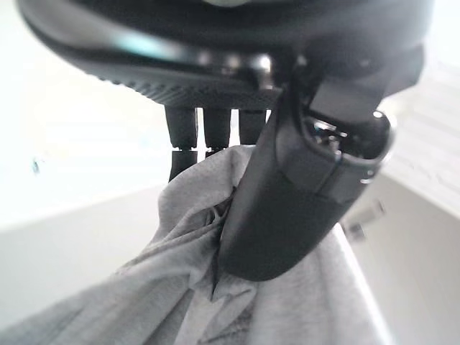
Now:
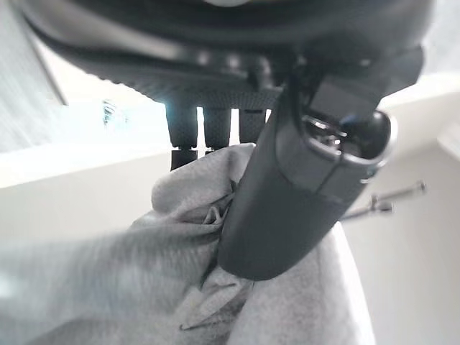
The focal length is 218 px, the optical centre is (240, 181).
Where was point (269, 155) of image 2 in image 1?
on the gripper
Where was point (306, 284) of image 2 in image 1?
moved
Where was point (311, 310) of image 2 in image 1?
moved
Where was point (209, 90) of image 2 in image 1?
on the gripper
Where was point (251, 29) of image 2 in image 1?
on the gripper
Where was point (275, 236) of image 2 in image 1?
on the gripper
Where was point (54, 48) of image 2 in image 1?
on the gripper
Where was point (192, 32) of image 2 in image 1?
on the gripper
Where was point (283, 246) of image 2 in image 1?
on the gripper
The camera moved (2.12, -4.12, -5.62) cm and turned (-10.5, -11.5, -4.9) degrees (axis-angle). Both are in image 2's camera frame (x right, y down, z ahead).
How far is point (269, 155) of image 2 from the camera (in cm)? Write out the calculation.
In image 1: it moves with the camera, so can't triangulate
Depth ~ 5.5 cm
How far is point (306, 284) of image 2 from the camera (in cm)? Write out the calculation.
In image 1: it moved, so can't triangulate
Depth ~ 7.5 cm
